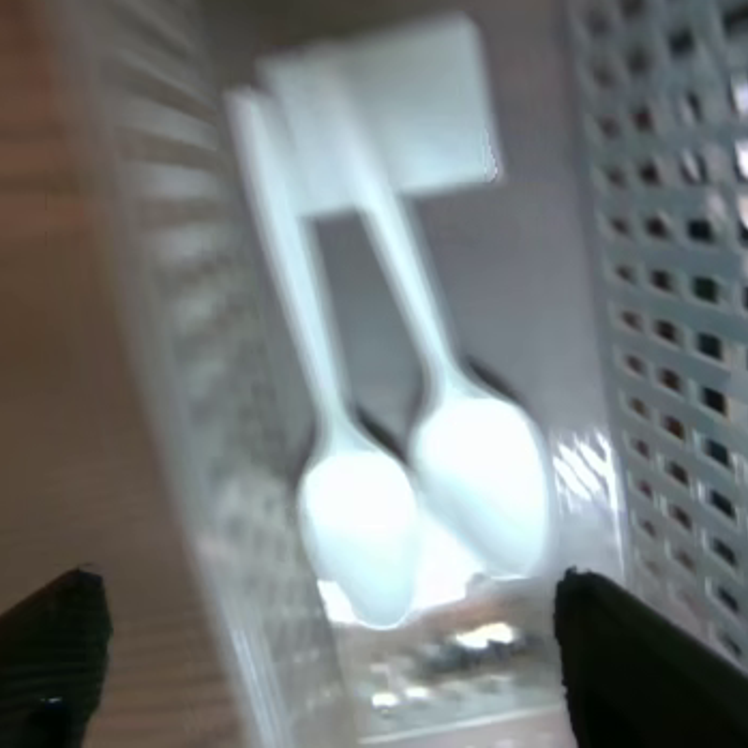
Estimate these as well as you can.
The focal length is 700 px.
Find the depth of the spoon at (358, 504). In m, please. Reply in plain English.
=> The spoon at (358, 504) appears at a camera distance of 0.231m.
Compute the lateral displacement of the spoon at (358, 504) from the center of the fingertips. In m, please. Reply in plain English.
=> Lining my fingers up with the spoon at (358, 504) takes a sideways move of 0.012m to the right.
